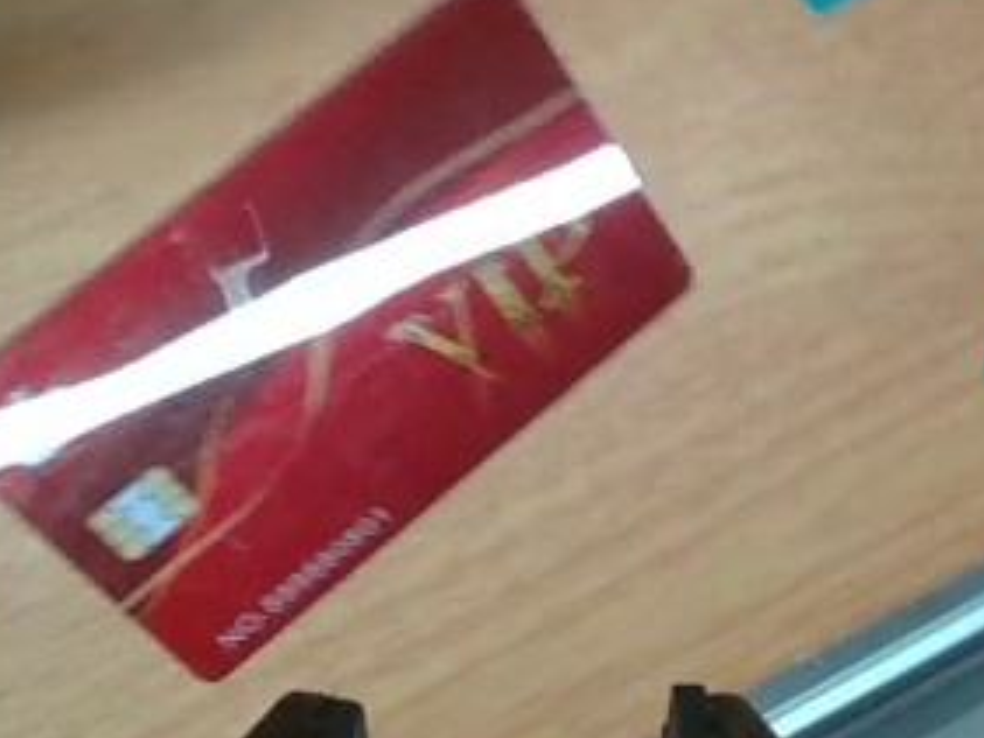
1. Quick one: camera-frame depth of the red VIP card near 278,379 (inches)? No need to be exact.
7 in.
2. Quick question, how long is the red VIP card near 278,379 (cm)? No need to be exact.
8 cm.
